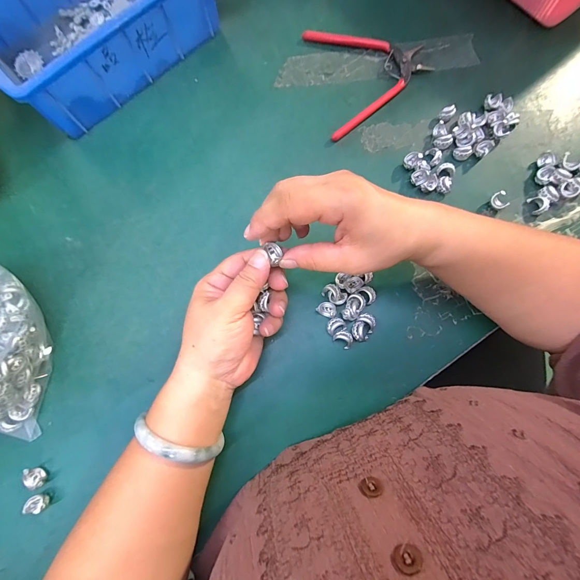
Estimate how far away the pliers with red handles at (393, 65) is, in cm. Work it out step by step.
Opposite edges: (302, 34), (433, 69)
Real size ≈ 15.3 cm
Apparent size = √((433 - 302)² + (69 - 34)²) = 136 px
Focal length ≈ 300 px
Distance = focal length · real size / apparent size = 300 · 15.3 / 136 = 33.8 cm
